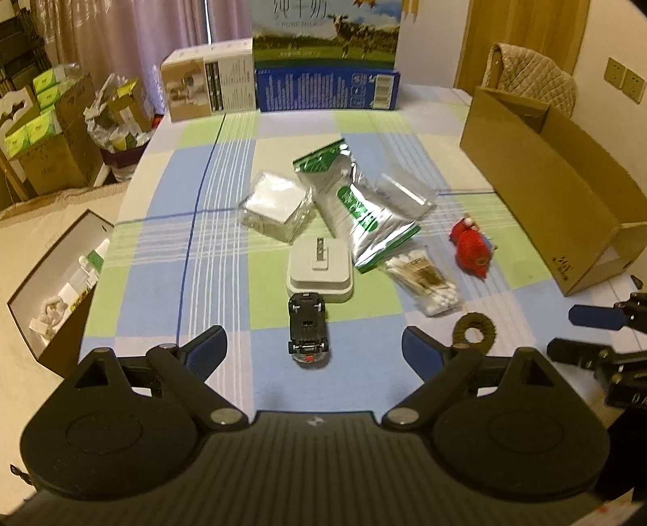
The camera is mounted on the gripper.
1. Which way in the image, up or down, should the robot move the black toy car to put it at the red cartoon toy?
Up
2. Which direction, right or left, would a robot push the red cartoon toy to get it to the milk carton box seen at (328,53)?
Left
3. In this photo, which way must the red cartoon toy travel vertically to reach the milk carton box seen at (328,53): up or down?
Up
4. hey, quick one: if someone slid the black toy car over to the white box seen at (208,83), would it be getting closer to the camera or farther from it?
Farther
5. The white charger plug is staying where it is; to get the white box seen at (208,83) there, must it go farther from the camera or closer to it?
Closer
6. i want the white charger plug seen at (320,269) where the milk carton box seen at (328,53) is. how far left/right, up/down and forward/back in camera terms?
Right 1.9 centimetres, up 38.6 centimetres, forward 18.4 centimetres
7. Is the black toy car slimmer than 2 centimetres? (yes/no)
No
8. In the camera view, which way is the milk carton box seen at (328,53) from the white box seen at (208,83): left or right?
Right
